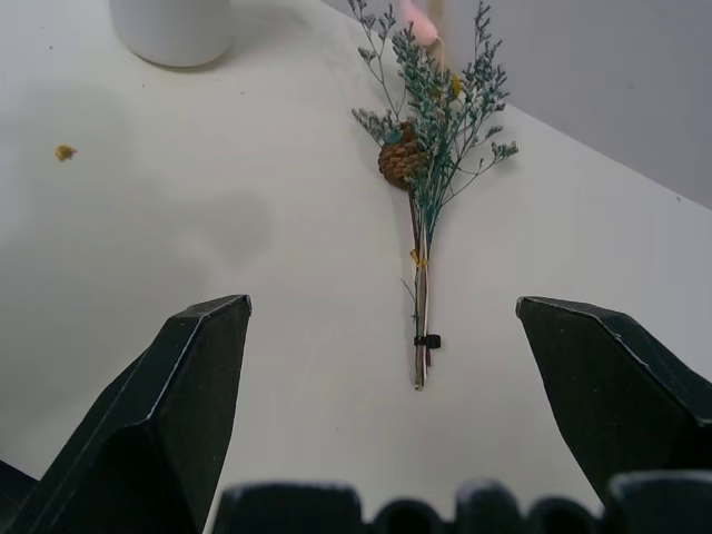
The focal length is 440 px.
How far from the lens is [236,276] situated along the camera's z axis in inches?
10.40

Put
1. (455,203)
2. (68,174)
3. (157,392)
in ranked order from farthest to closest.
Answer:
(455,203), (68,174), (157,392)

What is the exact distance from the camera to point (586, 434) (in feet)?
0.26

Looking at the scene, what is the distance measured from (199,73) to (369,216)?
0.547ft

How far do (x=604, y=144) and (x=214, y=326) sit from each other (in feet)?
1.54

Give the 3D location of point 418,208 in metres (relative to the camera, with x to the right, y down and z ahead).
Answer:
(0.049, -0.041, 0.315)

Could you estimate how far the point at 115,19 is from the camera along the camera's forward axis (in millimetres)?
310

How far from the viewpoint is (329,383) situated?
0.25 m

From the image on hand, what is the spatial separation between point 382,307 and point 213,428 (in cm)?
21.1

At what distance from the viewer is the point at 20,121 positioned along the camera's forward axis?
0.27m

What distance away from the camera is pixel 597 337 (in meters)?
0.07

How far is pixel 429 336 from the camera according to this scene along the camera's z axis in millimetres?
278

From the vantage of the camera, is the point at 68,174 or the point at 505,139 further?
the point at 505,139

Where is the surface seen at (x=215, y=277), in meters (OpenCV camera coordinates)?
(-0.080, 0.007, 0.260)

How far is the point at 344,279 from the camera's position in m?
0.28

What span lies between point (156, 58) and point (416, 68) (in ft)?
0.64

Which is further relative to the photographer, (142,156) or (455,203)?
(455,203)

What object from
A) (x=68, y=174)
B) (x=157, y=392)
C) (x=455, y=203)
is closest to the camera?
(x=157, y=392)

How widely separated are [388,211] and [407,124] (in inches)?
2.93

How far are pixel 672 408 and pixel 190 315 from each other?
76 mm

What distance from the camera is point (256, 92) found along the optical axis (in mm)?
334

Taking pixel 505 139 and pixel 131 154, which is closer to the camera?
pixel 131 154

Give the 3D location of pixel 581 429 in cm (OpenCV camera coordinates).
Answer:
(4.3, 3.0, 8.0)
